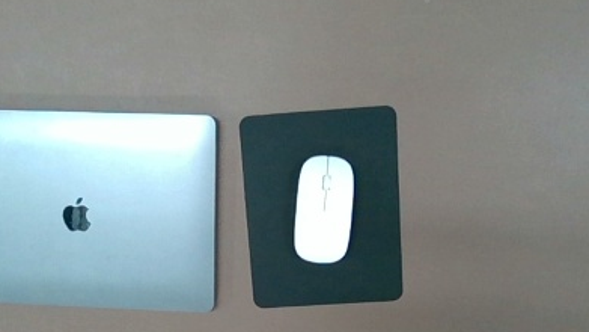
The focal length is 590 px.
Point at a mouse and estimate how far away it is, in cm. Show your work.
Position in the image: (327, 181)
Endpoints: (320, 263), (327, 156)
Size in the image = sqrt((327 - 320)^2 + (263 - 156)^2) = 107 px
True size ≈ 11.3 cm
Depth = focal length * true size / size in the image = 590 * 11.3 / 107 = 62.3 cm
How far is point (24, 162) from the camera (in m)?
0.625
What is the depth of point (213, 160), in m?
0.614
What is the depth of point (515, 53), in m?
0.592
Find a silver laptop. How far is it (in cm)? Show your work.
Position in the image: (73, 209)
Endpoints: (71, 306), (77, 113)
Size in the image = sqrt((77 - 71)^2 + (306 - 113)^2) = 193 px
True size ≈ 21.2 cm
Depth = focal length * true size / size in the image = 590 * 21.2 / 193 = 64.8 cm
